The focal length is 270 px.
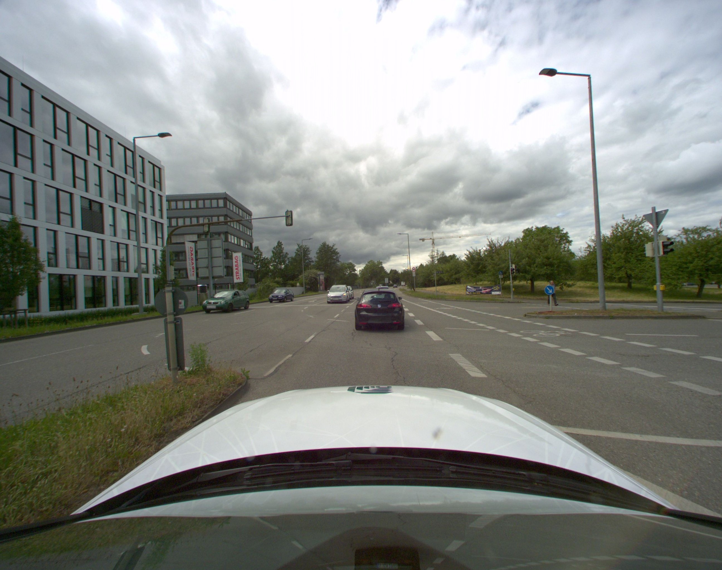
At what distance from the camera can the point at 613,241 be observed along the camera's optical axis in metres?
30.1

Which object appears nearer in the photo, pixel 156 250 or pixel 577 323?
pixel 577 323

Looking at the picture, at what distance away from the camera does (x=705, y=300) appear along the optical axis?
21035 mm

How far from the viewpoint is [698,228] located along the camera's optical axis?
2227cm

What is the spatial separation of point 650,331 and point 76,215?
37933mm

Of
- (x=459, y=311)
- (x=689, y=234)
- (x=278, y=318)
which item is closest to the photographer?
(x=278, y=318)

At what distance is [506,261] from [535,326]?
2061 centimetres

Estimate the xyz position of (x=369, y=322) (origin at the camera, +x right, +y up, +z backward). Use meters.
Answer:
(0.10, -1.21, -8.52)

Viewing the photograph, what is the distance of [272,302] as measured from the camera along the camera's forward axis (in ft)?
93.6

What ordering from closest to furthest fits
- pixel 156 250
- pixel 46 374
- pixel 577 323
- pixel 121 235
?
pixel 46 374
pixel 577 323
pixel 121 235
pixel 156 250

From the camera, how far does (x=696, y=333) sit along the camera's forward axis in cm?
747

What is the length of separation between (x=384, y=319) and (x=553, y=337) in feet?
15.6

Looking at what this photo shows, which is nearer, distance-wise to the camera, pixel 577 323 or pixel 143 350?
pixel 143 350

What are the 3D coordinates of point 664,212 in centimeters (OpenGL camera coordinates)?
(1232, 288, -1116)

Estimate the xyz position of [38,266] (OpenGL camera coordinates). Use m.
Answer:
(-18.95, 0.98, -15.65)

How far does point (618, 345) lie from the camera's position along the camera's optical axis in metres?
6.38

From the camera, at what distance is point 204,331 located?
10231 mm

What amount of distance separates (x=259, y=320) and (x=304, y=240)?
37082 mm

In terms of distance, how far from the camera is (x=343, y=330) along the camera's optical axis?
9.46 m

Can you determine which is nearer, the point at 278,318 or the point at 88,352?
the point at 88,352

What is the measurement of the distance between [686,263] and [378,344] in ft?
101

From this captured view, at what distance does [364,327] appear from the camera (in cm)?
863

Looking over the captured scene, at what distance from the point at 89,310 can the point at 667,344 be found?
36696 millimetres
